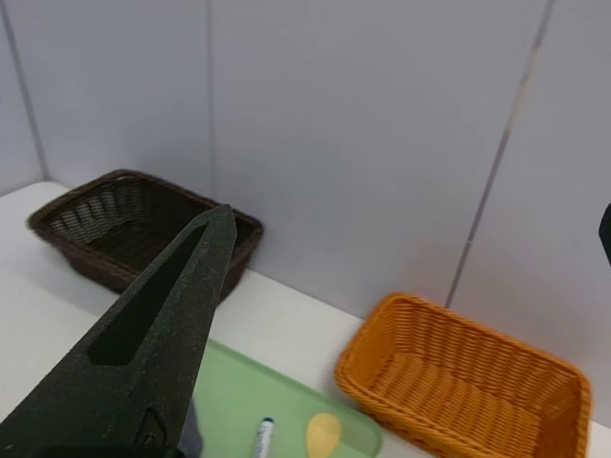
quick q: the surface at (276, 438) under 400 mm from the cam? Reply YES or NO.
NO.
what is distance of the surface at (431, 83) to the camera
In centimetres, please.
51.1
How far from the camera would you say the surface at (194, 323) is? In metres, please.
0.098
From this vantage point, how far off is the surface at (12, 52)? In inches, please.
34.2
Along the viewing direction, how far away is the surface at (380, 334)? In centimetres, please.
63.5
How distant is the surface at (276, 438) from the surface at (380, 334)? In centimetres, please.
18.3
